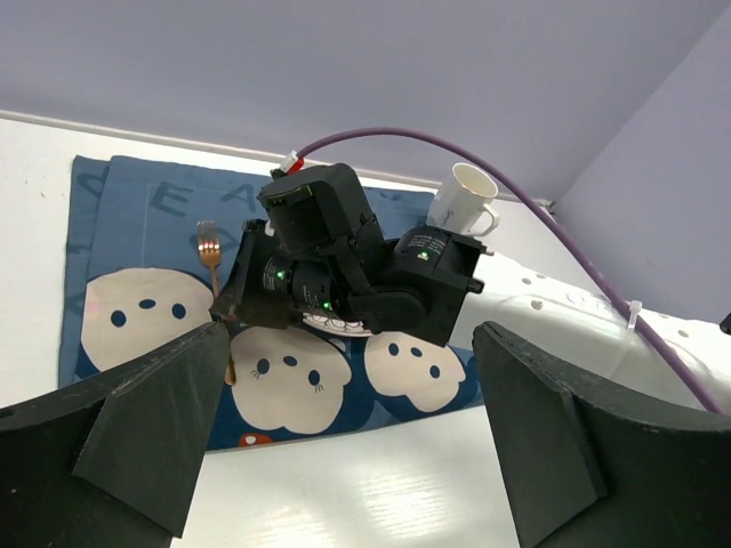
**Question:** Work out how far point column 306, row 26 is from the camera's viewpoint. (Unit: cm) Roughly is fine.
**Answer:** 60 centimetres, roughly.

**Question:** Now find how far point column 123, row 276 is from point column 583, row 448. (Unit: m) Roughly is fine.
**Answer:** ~0.50 metres

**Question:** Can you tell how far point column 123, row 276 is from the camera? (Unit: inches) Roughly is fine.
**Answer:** That's 19 inches.

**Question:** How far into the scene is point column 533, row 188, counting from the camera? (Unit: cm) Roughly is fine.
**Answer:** Roughly 99 centimetres from the viewpoint.

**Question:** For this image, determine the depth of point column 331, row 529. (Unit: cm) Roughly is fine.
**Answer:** 39 centimetres.

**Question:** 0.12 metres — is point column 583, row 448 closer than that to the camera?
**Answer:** yes

